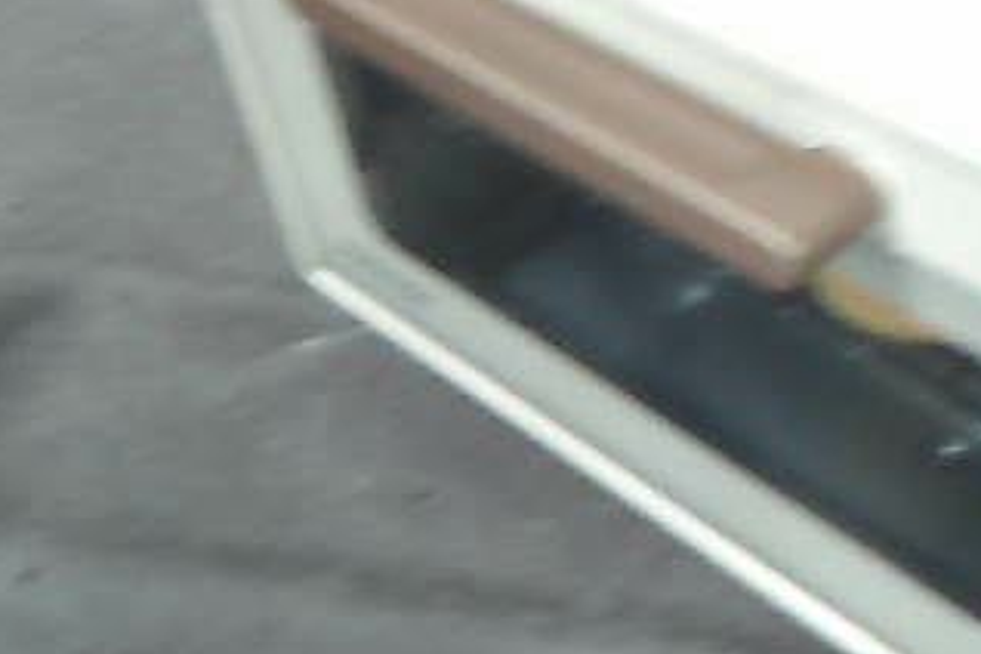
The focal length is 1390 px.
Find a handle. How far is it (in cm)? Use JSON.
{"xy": [763, 202], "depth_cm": 24.3}
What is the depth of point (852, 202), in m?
0.245
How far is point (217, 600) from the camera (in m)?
0.435
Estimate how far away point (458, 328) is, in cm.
43.5
